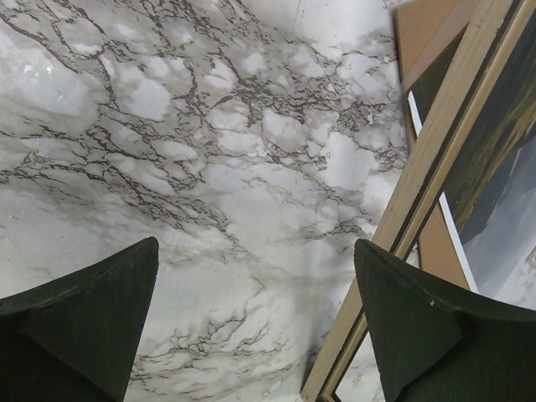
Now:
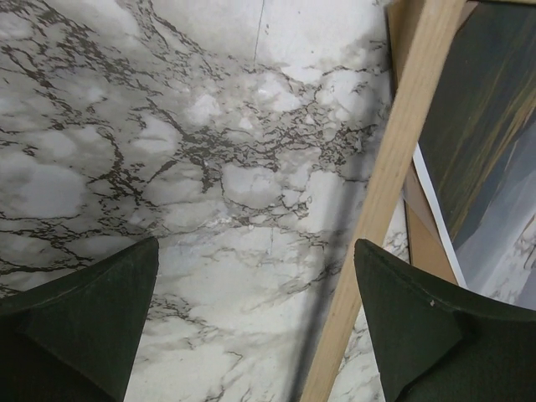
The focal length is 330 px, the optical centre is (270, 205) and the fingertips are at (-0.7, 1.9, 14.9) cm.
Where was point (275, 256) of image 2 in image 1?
[298, 198]
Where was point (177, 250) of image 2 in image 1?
[224, 169]
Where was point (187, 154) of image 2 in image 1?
[239, 94]
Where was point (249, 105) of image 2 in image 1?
[286, 66]
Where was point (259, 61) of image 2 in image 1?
[295, 35]
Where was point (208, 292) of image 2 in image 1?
[242, 214]
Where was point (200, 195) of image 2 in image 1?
[245, 129]
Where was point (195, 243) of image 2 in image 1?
[238, 167]
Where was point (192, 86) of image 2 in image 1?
[248, 44]
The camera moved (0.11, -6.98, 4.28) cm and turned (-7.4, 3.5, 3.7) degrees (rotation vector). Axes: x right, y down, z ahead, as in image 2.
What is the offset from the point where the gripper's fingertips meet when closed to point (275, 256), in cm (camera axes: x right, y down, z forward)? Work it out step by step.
Match in image 1: (298, 198)
Lens distortion: small
Without the rotation = (298, 198) rotated by (7.4, -3.5, -3.7) degrees = (276, 154)
Disparity in y = 154 − 256 = -102 px
Pixels from centre = 154 − 205 = -51 px
Depth = (focal length × move down − pixels from centre × move ahead) ÷ disparity = (330 × (-6.98) − (-51) × 4.28) ÷ (-102) = (-2303.4 − (-218.28)) ÷ (-102) = -2085.12 ÷ (-102) = 20.4 cm
Right of the camera = (x − centre x) × depth ÷ focal length = (275 − 270) × 20.4 ÷ 330 = 0.3 cm
Down from the camera = (y − centre y) × depth ÷ focal length = (256 − 205) × 20.4 ÷ 330 = 3.2 cm
From the fingertips = (right, down, depth) − fingertips = (0.3, 3.2, 20.4) − (-0.7, 1.9, 14.9) = (1.0, 1.3, 5.5) cm
Between the fingers? no
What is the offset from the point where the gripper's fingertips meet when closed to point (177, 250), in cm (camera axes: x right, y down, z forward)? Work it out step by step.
Match in image 1: (224, 169)
Lens distortion: small
Without the rotation = (224, 169) rotated by (7.4, -3.5, -3.7) degrees = (198, 128)
Disparity in y = 128 − 250 = -122 px
Pixels from centre = 128 − 205 = -77 px
Depth = (focal length × move down − pixels from centre × move ahead) ÷ disparity = (330 × (-6.98) − (-77) × 4.28) ÷ (-122) = (-2303.4 − (-329.56)) ÷ (-122) = -1973.84 ÷ (-122) = 16.2 cm
Right of the camera = (x − centre x) × depth ÷ focal length = (177 − 270) × 16.2 ÷ 330 = -4.6 cm
Down from the camera = (y − centre y) × depth ÷ focal length = (250 − 205) × 16.2 ÷ 330 = 2.2 cm
From the fingertips = (right, down, depth) − fingertips = (-4.6, 2.2, 16.2) − (-0.7, 1.9, 14.9) = (-3.9, 0.3, 1.3) cm
Between the fingers? maybe
